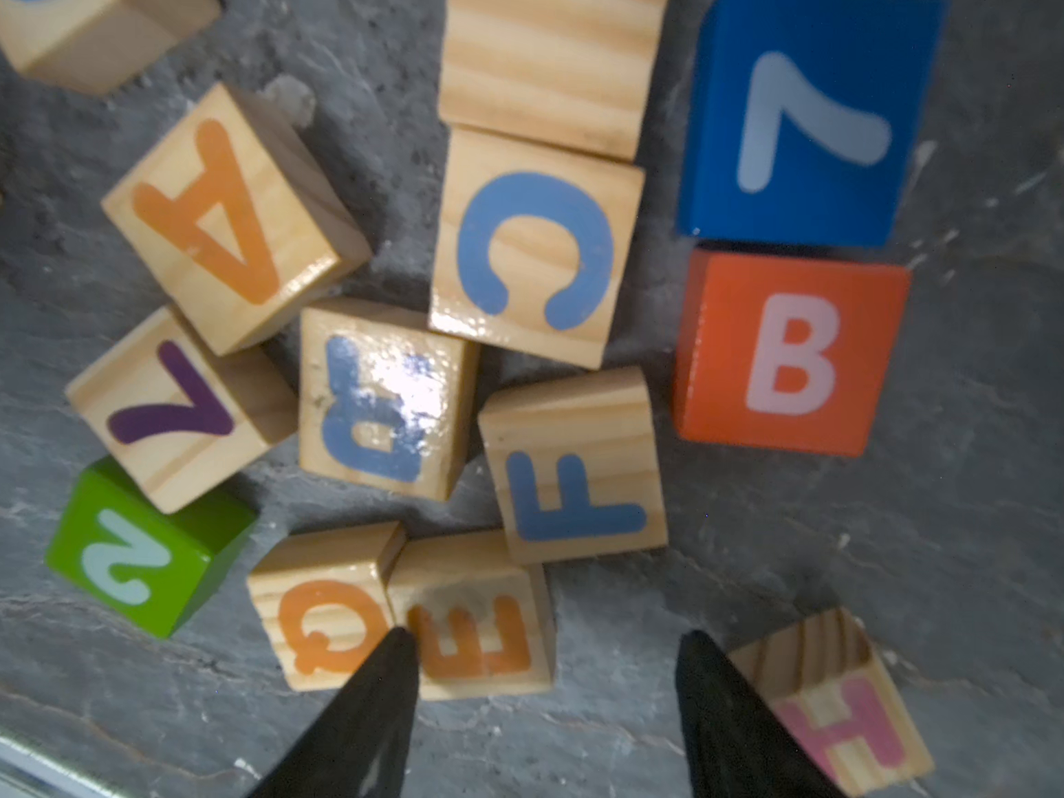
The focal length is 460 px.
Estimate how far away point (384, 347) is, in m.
0.08
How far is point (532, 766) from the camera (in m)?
0.12
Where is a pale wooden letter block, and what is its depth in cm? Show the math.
Location: (185, 412)
Opposite edges: (117, 460), (253, 349)
Span in the image = sqrt((253 - 117)^2 + (460 - 349)^2) = 176 px
Real span: about 3.3 cm
Distance from the camera = focal length * real span / span in the image = 460 * 3.3 / 176 = 8.6 cm
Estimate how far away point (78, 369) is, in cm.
10.2
